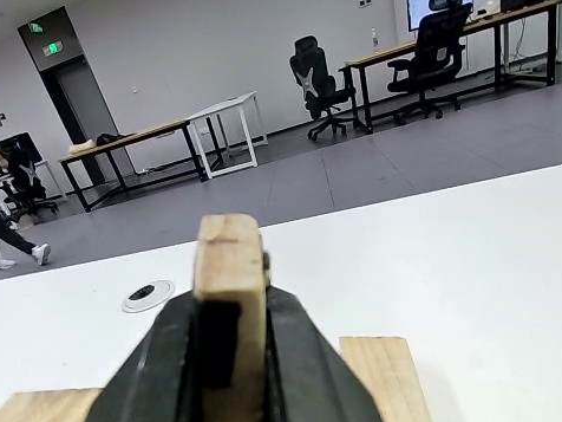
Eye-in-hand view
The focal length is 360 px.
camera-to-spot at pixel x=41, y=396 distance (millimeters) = 195
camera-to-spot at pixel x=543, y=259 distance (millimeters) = 275
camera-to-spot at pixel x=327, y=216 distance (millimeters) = 428
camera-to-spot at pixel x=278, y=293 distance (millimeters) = 81
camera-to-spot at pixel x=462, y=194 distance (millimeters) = 395
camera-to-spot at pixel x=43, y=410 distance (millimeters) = 184
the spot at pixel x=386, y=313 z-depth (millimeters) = 258
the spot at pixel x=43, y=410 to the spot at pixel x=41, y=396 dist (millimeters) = 13
